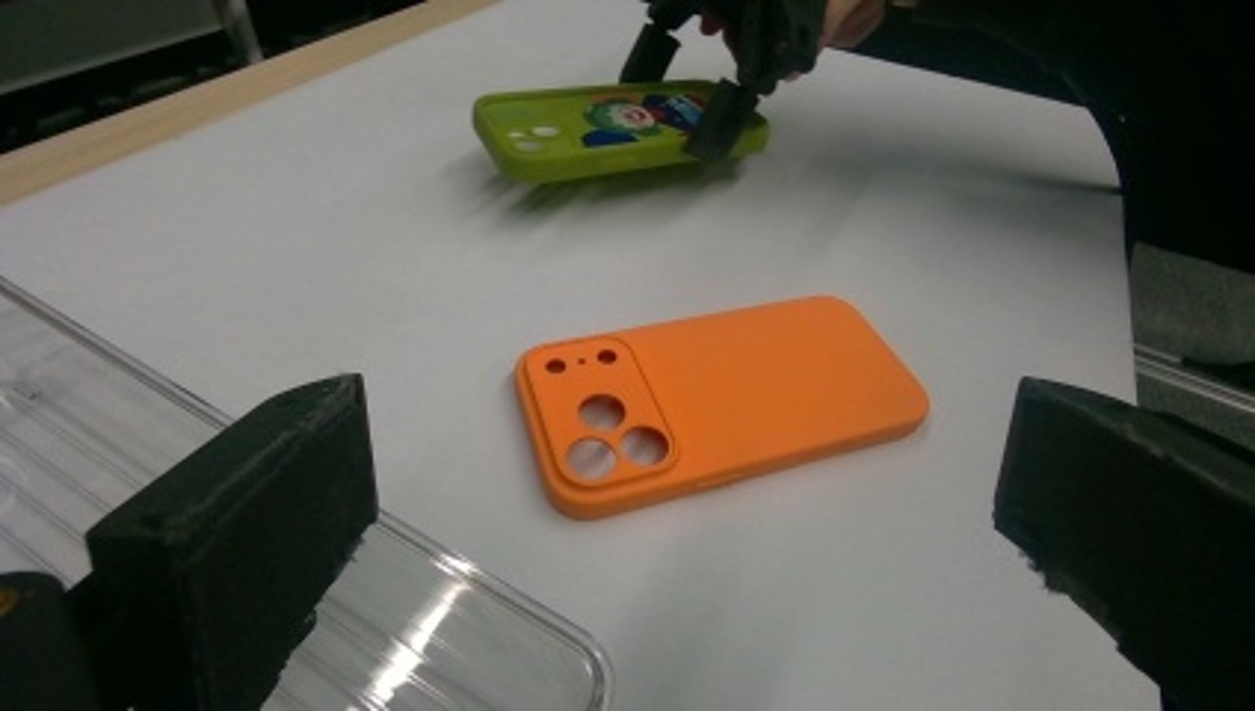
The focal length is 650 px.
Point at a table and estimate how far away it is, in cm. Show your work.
Position in the image: (297, 268)
Endpoints: (137, 355), (1132, 355)
Apparent size = 1132 - 137 = 995 px
Actual size ≈ 43.0 cm
Depth = focal length * actual size / apparent size = 650 * 43.0 / 995 = 28.1 cm
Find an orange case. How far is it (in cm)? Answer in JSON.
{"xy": [741, 392], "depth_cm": 24.5}
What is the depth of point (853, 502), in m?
0.230
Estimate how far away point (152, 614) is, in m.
0.054
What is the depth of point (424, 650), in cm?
18.1
